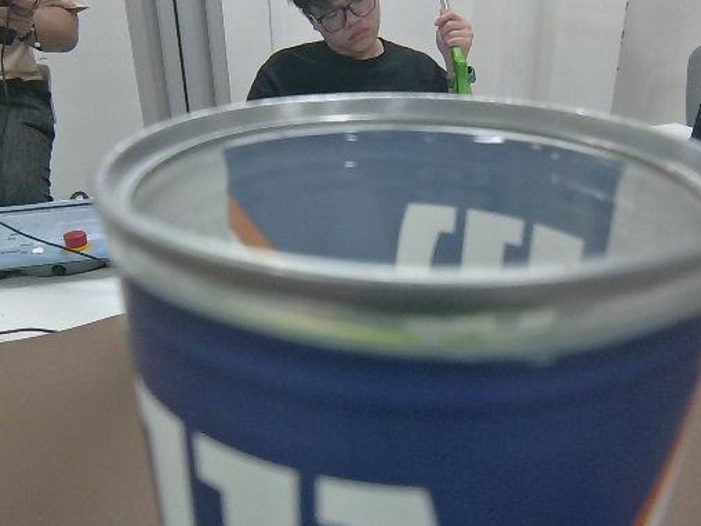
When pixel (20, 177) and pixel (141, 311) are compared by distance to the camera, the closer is pixel (141, 311).
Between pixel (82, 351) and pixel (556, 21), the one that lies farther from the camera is pixel (556, 21).
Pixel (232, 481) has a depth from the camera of 151 mm.
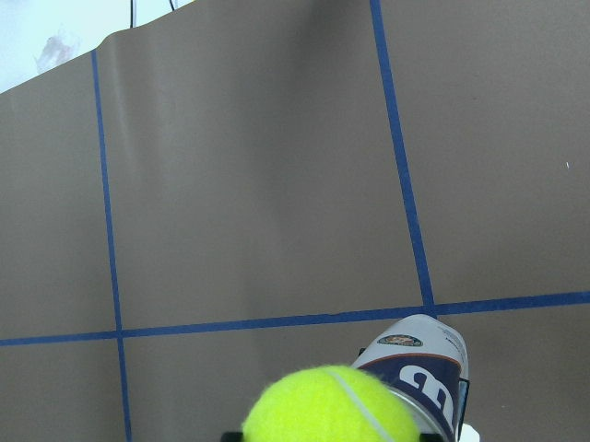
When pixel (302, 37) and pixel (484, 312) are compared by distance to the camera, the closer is pixel (484, 312).
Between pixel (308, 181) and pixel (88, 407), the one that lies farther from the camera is pixel (88, 407).
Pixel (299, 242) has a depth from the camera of 458 mm.
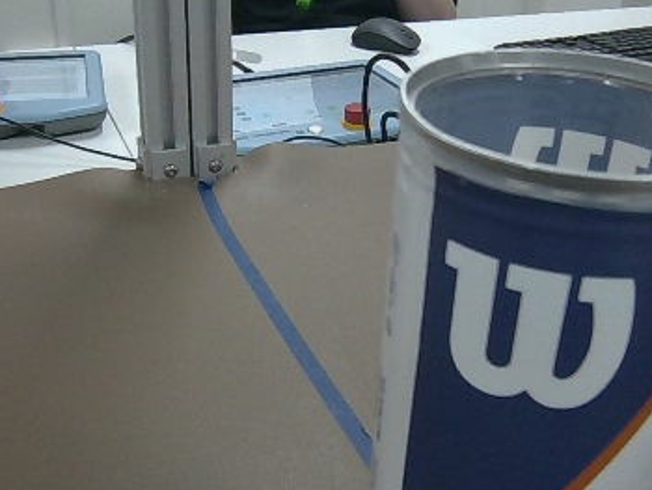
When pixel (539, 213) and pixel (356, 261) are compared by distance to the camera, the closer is pixel (539, 213).
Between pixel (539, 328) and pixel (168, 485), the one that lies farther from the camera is pixel (168, 485).
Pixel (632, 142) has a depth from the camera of 203 mm.
